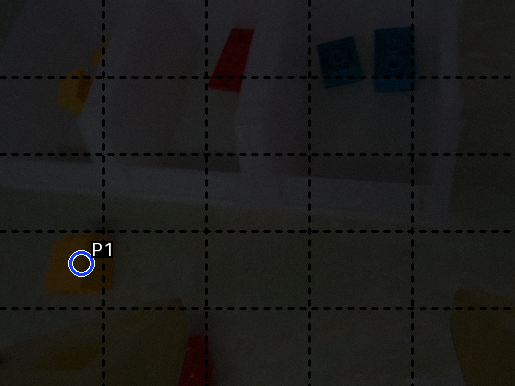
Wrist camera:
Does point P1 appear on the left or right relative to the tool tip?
left
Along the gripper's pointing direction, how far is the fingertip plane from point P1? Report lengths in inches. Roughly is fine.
6 inches
